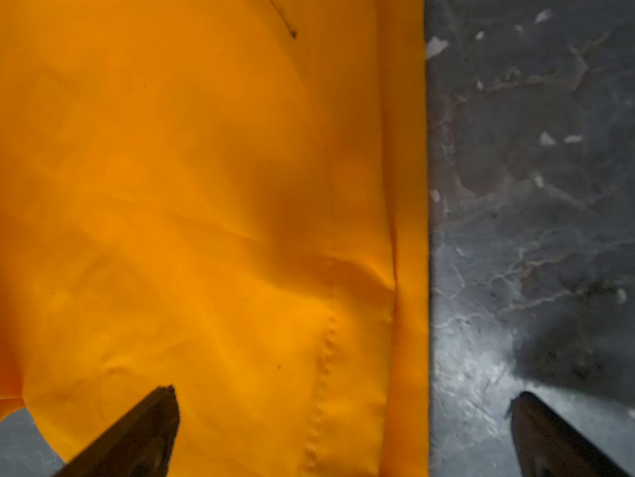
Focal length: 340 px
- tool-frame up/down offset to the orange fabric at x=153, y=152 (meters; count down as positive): -0.049
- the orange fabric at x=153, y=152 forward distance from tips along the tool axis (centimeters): 5.9
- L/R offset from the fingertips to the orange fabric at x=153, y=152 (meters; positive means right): -0.068
